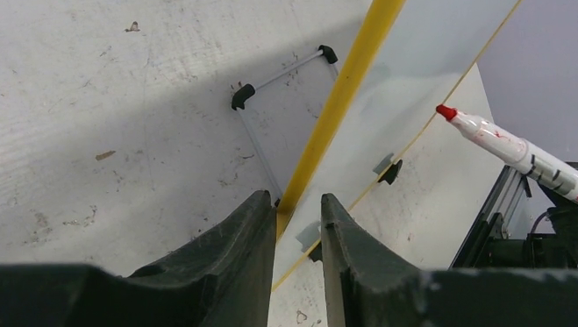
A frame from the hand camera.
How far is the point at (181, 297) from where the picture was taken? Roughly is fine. 0.05 meters.
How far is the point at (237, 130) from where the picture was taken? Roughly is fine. 0.32 meters.
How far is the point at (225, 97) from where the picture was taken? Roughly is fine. 0.31 meters.
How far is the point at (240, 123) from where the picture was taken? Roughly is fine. 0.32 meters.
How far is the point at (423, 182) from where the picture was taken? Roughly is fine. 0.53 meters.
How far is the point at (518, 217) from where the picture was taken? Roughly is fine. 0.80 meters.
